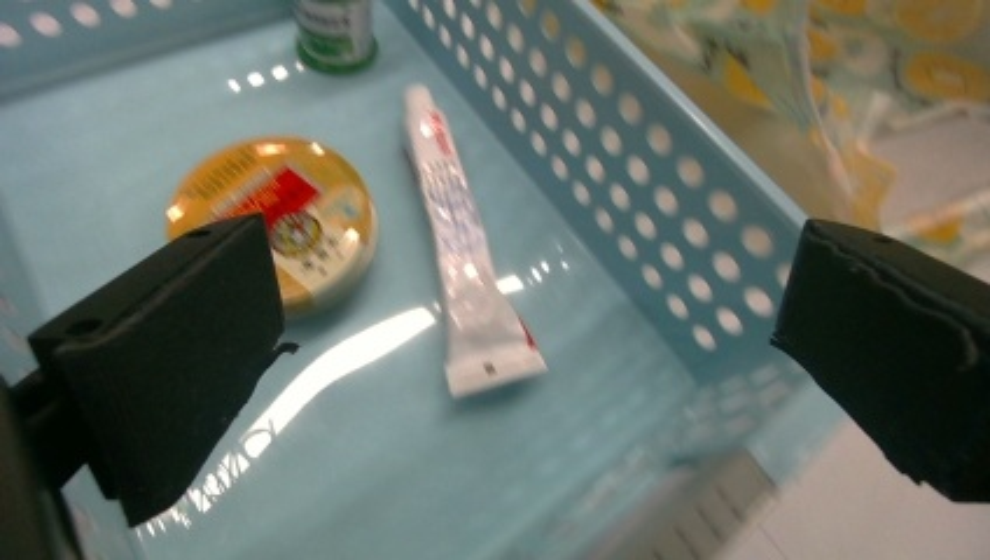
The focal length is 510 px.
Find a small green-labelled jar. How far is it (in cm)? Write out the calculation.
Pixel: (332, 31)
Edges: (297, 36), (374, 36)
Apparent span = 374 - 297 = 77 px
True span ≈ 3.5 cm
Depth = focal length × true span / apparent span = 510 × 3.5 / 77 = 23.2 cm
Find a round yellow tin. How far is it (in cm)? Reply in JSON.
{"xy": [281, 215], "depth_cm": 18.0}
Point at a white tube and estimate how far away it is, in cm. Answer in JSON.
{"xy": [461, 260], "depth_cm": 19.1}
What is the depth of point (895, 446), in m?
0.07
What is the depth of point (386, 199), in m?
0.22
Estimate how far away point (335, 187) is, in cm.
18.8
